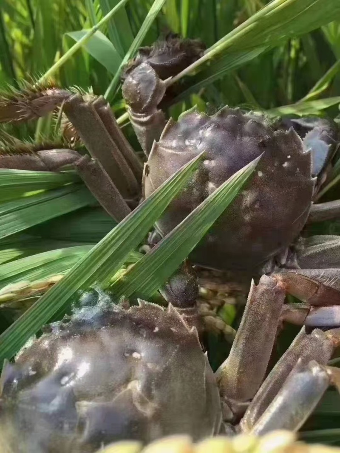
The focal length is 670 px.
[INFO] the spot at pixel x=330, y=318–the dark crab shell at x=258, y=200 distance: 5.1 cm
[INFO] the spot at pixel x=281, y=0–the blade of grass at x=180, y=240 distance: 9.9 cm
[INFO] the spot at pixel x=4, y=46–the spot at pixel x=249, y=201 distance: 13.3 cm
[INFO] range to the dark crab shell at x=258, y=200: 25.2 cm
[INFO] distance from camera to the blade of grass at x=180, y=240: 22.8 cm
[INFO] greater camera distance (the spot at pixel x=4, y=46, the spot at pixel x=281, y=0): the spot at pixel x=4, y=46
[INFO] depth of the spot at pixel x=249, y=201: 25.1 cm
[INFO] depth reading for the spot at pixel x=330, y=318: 24.1 cm
